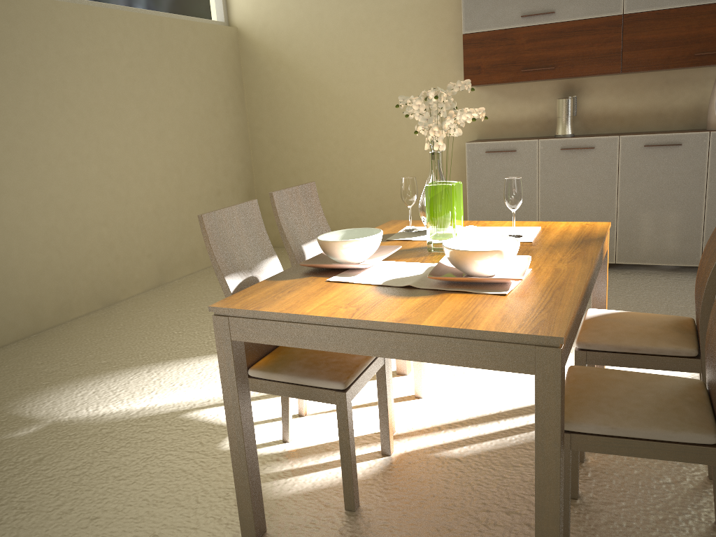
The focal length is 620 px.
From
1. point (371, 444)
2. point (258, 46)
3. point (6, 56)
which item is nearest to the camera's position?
point (371, 444)

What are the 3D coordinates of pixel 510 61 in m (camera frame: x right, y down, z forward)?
(1.16, -1.59, 4.75)

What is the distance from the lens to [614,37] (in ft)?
14.4

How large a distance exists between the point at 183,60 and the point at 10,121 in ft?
5.93

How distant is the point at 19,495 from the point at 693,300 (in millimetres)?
3853

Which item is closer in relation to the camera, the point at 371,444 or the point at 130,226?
the point at 371,444

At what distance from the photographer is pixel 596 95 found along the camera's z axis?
15.9 ft

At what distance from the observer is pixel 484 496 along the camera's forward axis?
2.14 m

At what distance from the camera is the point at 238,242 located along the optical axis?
2223mm

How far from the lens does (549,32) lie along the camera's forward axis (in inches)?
180

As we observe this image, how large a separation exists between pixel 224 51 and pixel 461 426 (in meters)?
4.62

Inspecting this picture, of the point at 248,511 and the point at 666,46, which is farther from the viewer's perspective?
the point at 666,46

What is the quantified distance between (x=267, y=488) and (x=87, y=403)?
1.31 metres

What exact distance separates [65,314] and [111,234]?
0.71 metres

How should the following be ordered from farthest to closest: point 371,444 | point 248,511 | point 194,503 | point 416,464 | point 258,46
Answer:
point 258,46 > point 371,444 > point 416,464 > point 194,503 > point 248,511

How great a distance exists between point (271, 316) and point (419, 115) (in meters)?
0.96

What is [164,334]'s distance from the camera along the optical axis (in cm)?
404

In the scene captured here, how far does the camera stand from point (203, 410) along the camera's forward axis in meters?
2.93

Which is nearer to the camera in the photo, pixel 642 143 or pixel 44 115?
pixel 44 115

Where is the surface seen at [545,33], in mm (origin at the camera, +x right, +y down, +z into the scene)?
(1390, -1742, 4590)

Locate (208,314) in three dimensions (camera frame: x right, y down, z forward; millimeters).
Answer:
(-1062, 329, 4392)

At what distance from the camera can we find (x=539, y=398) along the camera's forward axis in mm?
1453

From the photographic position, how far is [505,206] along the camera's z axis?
503 centimetres
